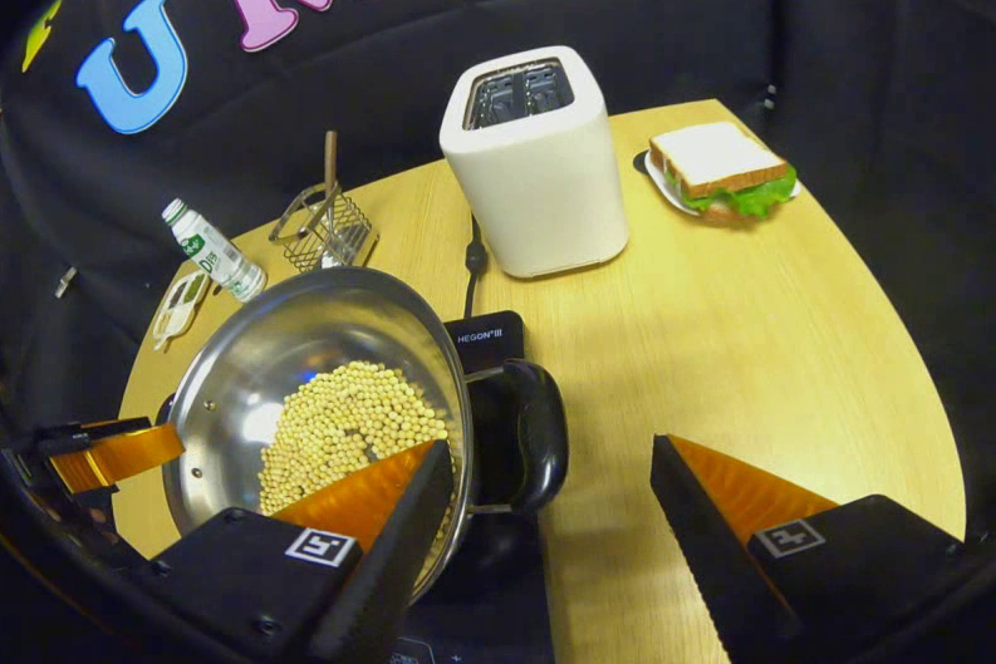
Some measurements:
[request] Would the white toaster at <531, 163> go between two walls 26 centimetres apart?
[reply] Yep.
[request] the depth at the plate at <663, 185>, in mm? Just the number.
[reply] 390
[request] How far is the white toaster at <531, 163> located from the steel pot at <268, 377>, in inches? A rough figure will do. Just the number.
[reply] 11
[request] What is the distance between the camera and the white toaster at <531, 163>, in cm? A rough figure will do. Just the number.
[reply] 27
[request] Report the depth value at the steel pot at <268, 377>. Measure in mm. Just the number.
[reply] 262
